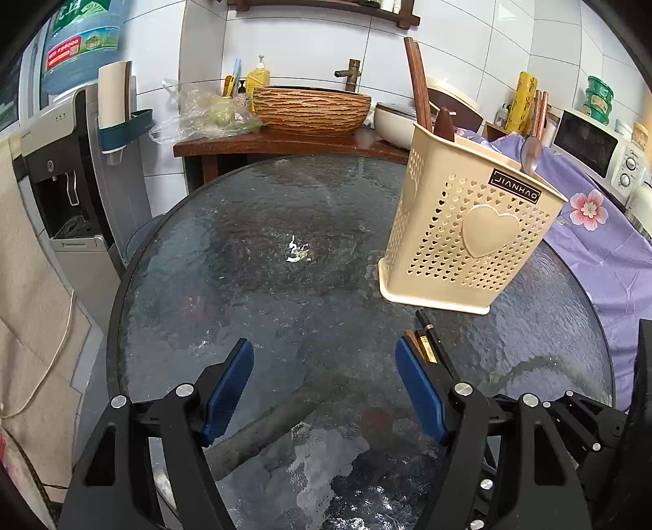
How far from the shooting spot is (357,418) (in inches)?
6.07

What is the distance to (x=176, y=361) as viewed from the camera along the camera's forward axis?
0.162m

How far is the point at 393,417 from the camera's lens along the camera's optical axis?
0.511 feet

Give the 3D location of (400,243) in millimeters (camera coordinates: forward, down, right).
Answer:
(200, -25, 62)

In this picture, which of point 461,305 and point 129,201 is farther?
point 129,201

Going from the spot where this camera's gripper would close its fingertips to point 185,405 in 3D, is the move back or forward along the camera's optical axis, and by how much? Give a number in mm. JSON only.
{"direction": "back", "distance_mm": 68}

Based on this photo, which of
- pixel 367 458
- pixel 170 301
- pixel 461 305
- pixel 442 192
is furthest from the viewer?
pixel 461 305

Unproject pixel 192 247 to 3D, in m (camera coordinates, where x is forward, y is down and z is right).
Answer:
(0.258, -0.031, -0.152)

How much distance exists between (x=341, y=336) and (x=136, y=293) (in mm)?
207

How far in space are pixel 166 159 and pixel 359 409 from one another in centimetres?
83.9

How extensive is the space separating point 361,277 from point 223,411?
20.3 centimetres

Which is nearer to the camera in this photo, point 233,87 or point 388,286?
point 388,286

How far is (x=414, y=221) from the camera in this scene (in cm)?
17.5

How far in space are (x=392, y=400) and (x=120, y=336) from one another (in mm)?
237

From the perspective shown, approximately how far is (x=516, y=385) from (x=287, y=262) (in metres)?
0.273

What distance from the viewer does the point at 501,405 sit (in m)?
0.067

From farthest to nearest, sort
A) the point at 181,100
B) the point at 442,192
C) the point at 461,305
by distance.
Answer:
the point at 181,100 > the point at 461,305 > the point at 442,192

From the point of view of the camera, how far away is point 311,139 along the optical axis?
2.034ft

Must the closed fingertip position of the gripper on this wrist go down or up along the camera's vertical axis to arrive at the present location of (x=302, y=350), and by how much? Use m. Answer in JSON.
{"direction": "down", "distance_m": 0.025}

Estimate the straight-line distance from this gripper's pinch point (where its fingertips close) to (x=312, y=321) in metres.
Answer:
0.081

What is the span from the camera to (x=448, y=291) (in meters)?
0.220

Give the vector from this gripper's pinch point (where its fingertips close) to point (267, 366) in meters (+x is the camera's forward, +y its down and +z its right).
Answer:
(0.044, 0.034, -0.044)

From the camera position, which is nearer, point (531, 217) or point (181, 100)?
point (531, 217)

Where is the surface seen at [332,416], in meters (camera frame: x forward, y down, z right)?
(0.153, 0.098, 0.005)

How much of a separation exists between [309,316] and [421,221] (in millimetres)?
120

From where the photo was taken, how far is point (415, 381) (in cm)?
8.8

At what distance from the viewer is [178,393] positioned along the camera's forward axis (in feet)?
0.217
